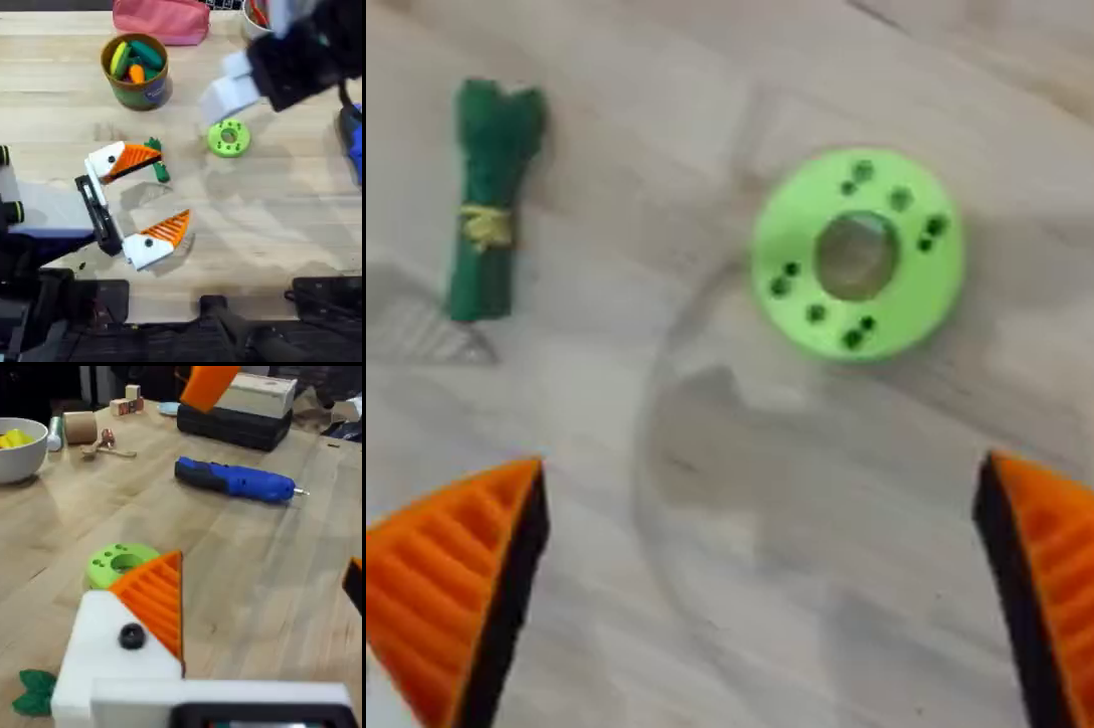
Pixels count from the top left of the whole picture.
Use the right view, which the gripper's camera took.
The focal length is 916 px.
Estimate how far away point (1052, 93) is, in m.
0.387
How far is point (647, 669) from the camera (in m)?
0.440
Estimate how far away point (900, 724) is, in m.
0.438
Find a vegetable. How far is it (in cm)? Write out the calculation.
Pixel: (491, 193)
Edges: (489, 318), (503, 88)
Size in pixels = sqrt((503 - 489)^2 + (318 - 88)^2) = 230 px
Actual size ≈ 9.6 cm
Distance = focal length * actual size / size in pixels = 916 * 9.6 / 230 = 38.2 cm
